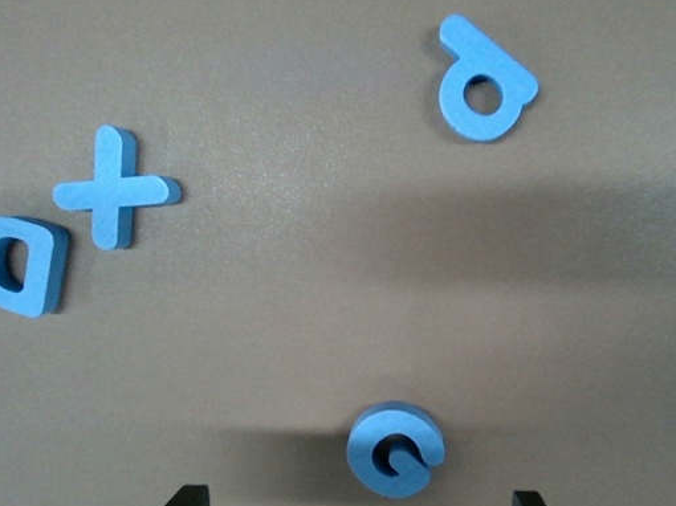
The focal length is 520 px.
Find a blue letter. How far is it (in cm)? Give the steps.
Pixel: (32, 297)
Edges: (7, 309), (22, 217)
Span in the image = sqrt((22 - 7)^2 + (309 - 217)^2) = 93 px
Real span ≈ 3.1 cm
Depth = focal length * real span / span in the image = 520 * 3.1 / 93 = 17.3 cm
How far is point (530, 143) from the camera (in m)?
0.157
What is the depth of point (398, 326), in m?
0.171
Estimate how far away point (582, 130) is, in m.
0.155
